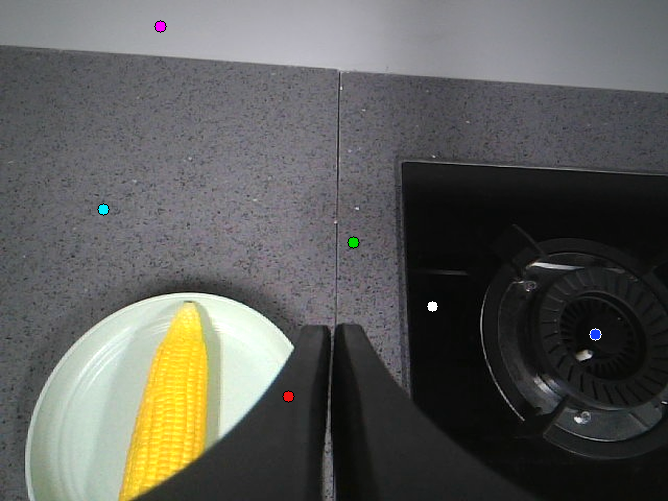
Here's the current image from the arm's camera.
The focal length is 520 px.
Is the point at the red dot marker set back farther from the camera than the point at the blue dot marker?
No.
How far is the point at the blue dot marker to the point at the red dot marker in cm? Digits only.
38.3
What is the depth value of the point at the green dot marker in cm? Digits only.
44.6
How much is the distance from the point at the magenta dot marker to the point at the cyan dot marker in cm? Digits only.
17.9
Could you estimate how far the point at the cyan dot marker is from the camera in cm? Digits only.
43.9
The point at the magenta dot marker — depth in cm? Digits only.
48.0
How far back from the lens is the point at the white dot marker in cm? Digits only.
42.9
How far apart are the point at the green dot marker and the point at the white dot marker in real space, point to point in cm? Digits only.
8.6
